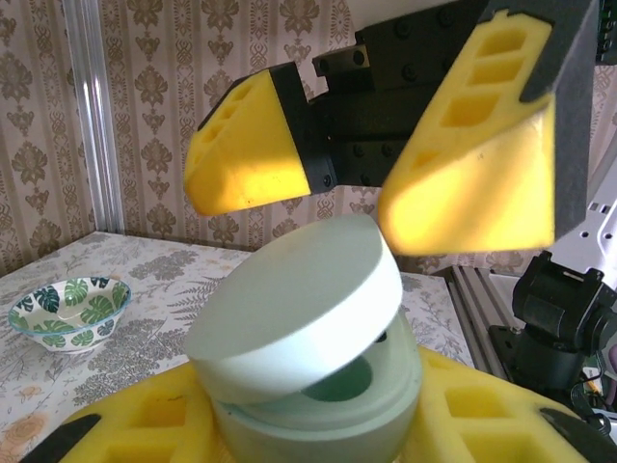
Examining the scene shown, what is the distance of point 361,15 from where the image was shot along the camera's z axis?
13.9 centimetres

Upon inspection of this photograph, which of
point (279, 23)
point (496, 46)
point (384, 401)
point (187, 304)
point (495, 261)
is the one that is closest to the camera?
point (384, 401)

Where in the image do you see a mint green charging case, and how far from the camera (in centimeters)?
[318,405], 5.7 centimeters

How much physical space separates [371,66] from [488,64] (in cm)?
7.0

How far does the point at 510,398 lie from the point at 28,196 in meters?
0.775

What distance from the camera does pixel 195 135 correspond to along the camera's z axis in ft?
0.503

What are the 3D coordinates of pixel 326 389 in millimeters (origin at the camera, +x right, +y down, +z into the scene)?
(3, 28, 66)

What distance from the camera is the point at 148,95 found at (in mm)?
720

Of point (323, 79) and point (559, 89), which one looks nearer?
point (559, 89)

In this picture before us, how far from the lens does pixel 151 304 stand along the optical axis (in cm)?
54.2

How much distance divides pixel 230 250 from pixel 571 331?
0.558 m

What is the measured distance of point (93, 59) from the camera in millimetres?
697

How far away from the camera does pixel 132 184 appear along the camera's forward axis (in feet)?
2.601

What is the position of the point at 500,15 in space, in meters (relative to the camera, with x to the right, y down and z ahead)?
(0.048, -0.054, 0.094)

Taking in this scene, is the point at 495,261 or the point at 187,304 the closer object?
the point at 187,304

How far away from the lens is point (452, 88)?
0.086 meters

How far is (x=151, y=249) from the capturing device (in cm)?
71.6

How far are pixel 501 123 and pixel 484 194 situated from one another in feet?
0.045
